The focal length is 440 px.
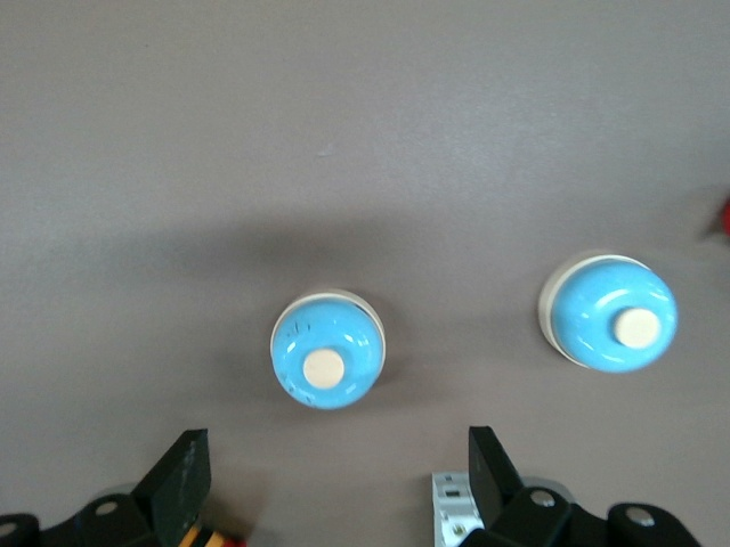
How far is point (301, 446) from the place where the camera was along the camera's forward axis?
264 millimetres

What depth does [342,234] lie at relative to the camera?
242 mm

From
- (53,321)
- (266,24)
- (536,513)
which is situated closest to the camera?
(536,513)

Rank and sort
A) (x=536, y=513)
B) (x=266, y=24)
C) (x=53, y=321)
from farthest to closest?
(x=53, y=321), (x=266, y=24), (x=536, y=513)

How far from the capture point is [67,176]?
0.241 metres

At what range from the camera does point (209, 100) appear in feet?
0.762

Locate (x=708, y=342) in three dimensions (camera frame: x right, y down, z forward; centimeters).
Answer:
(19.2, 3.8, 24.6)

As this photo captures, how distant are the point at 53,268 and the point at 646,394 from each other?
0.348 metres

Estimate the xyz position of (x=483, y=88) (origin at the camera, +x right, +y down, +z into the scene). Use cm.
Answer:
(6.0, -9.7, 22.7)

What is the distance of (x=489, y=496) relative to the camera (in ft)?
0.403

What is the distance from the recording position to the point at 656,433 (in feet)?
0.838

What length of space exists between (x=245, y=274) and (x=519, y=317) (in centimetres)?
15.5

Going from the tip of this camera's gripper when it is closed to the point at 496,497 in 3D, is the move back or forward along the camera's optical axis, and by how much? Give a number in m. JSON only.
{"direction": "back", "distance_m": 0.048}

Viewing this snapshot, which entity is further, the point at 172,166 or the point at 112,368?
the point at 112,368

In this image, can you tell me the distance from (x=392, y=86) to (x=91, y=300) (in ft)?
0.680

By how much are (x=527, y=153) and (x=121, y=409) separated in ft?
0.905

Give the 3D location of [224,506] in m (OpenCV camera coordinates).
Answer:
(-0.089, 0.144, 0.272)

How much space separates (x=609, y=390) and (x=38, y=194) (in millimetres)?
341

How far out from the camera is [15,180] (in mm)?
242

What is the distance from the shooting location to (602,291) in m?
0.214

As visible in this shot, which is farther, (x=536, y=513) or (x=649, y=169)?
(x=649, y=169)

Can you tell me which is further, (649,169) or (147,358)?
(147,358)

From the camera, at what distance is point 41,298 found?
253mm

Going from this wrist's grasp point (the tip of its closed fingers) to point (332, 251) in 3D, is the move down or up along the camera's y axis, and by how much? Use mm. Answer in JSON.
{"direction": "up", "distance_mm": 73}

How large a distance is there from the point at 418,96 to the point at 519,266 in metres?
0.106

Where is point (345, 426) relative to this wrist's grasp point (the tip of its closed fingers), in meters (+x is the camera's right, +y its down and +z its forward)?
(-0.003, 0.030, 0.097)

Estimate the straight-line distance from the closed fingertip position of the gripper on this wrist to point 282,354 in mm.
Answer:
68
